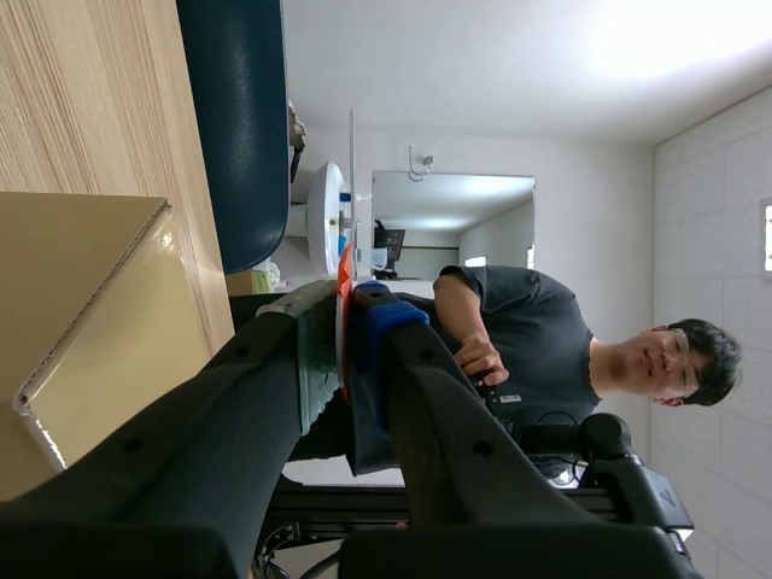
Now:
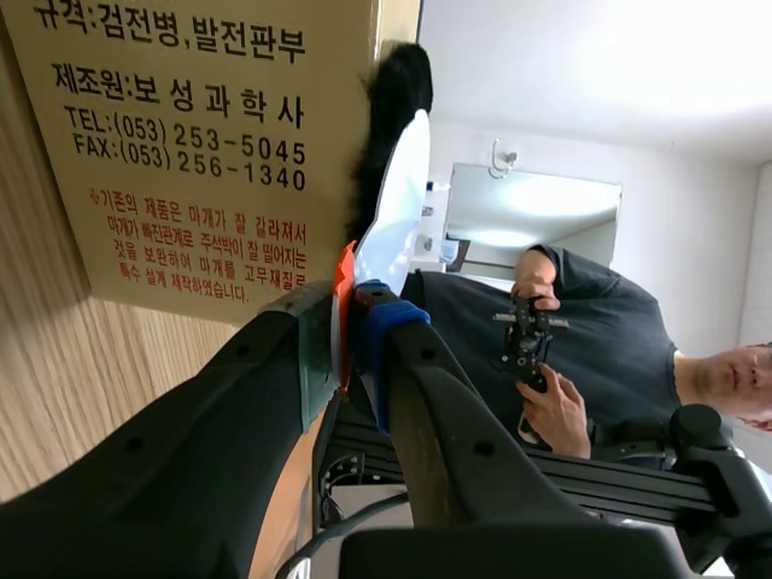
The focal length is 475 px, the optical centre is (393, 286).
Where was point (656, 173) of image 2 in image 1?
[565, 162]
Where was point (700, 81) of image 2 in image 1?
[590, 81]
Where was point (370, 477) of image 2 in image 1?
[310, 538]
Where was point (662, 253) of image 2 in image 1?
[579, 238]
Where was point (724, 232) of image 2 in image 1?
[630, 211]
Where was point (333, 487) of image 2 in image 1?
[276, 552]
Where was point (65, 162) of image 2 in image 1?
out of view
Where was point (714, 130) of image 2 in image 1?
[611, 120]
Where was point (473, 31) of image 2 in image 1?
[372, 50]
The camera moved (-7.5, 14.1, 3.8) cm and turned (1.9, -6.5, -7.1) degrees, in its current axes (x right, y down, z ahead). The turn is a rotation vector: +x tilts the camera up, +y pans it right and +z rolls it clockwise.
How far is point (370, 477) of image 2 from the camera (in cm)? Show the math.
In image 1: (310, 538)
Lens distortion: small
Without the rotation = (310, 538) rotated by (-1.9, 6.5, 7.1) degrees = (332, 545)
Shift in y = 545 - 477 = 68 px
Pixels from centre = 545 - 286 = 259 px
Depth = (focal length * move down - pixels from centre * move ahead) / shift = (475 * 14.1 - 259 * 3.8) / 68 = (6697.5 - 984.2) / 68 = 5713.3 / 68 = 84.0 cm
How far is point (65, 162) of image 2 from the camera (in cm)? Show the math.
In image 1: out of view, so can't triangulate
Depth ~ 14.9 cm
